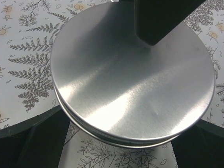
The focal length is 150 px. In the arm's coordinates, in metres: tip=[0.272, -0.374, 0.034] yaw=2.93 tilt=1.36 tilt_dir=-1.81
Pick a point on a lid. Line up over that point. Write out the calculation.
Lid: at (129, 74)
Spot straight below the gripper: (117, 105)
Error right in the picture ≈ -0.005 m (as if seen from straight overhead; perspective puts the point's pixel right of the landing spot)
Error up in the picture ≈ -0.014 m (as if seen from straight overhead; perspective puts the point's pixel above the landing spot)
Picture right, in the arm's axes = (cos(yaw), sin(yaw)) = (cos(2.93), sin(2.93)) = (-0.978, 0.210)
Picture up, in the arm's axes = (-sin(yaw), cos(yaw)) = (-0.210, -0.978)
Move = error right × picture right + error up × picture up = -0.005 × (-0.978, 0.210) + (-0.014) × (-0.210, -0.978) = (0.008, 0.013) m
Target = tip + move = (0.272, -0.374) + (0.008, 0.013) = (0.280, -0.361) m
Distance to move = √(0.008² + 0.013²) = 0.015 m
Lined up before moving (within 0.02 m)? 0.015 < 0.02, so yes
